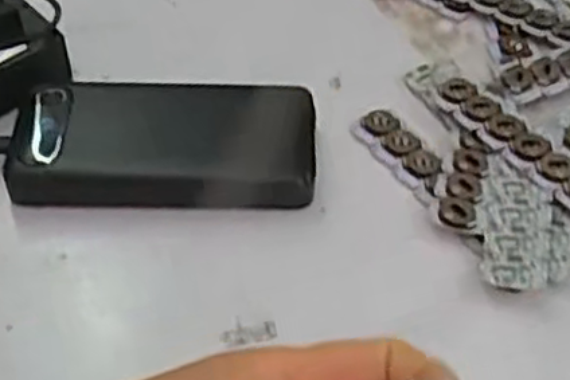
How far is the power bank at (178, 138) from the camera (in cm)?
46.9
